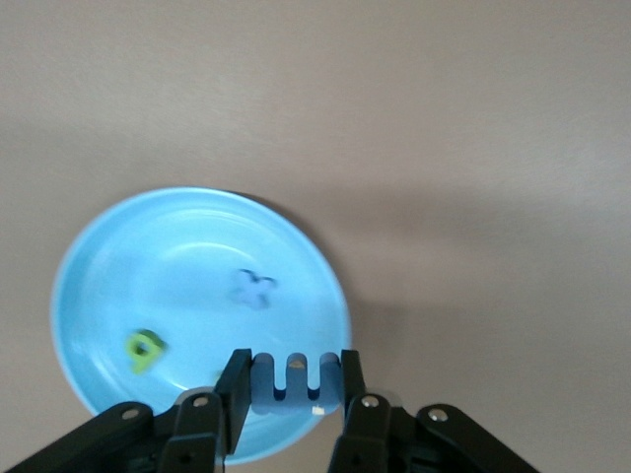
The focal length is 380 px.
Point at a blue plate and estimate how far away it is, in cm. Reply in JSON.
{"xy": [182, 276], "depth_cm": 27.0}
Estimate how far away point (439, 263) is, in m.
0.267
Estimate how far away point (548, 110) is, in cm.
24.5
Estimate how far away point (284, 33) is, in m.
0.241
